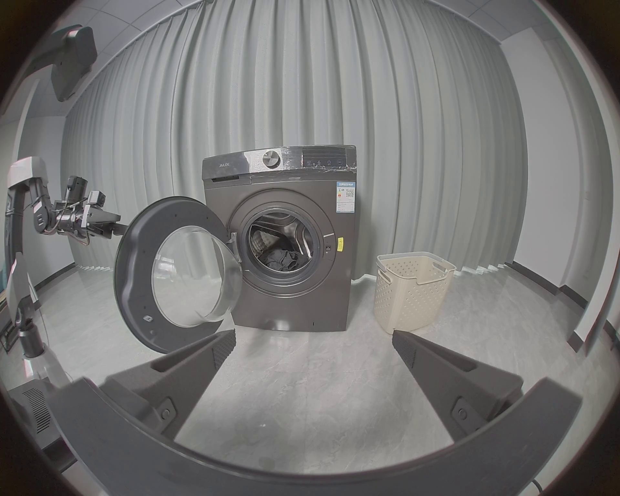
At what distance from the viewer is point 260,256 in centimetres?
79.3

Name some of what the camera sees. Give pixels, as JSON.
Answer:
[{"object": "door", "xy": [174, 271]}]

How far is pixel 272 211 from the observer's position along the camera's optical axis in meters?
0.599

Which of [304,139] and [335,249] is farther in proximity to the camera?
[304,139]

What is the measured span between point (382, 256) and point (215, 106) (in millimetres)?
1463

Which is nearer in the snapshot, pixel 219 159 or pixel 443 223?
pixel 219 159

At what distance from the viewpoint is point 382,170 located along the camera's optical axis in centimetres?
103.1

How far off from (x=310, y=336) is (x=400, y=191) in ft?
3.598

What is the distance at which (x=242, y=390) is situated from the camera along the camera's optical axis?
0.492 meters

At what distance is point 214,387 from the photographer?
48.6 cm

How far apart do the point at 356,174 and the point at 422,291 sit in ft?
1.896

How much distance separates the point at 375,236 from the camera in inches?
47.06

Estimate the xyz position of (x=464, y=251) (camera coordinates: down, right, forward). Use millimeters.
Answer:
(31, 1382, 1172)

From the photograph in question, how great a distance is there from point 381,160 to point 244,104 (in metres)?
1.001

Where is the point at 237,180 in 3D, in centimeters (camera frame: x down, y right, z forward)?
(-24.5, -26.5, 56.1)

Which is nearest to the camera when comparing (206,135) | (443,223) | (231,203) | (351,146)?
(351,146)

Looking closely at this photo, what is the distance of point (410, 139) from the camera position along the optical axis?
36.27 inches

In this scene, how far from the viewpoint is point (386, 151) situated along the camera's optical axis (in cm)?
97.8
